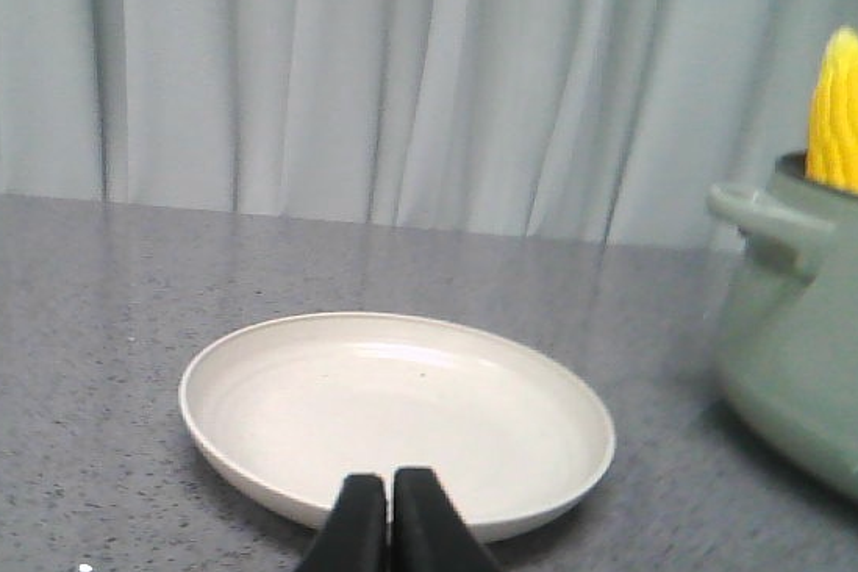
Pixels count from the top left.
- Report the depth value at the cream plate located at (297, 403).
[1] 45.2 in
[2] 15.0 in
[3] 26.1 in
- [2]
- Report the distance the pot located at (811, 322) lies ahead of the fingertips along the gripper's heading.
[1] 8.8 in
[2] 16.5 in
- [1]
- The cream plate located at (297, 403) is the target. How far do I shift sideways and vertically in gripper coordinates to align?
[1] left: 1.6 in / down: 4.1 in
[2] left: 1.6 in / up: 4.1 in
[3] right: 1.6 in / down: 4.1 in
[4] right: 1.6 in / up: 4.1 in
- [1]
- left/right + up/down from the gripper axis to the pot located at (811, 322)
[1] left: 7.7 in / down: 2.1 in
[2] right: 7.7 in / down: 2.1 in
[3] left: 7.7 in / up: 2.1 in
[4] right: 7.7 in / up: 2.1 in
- [2]
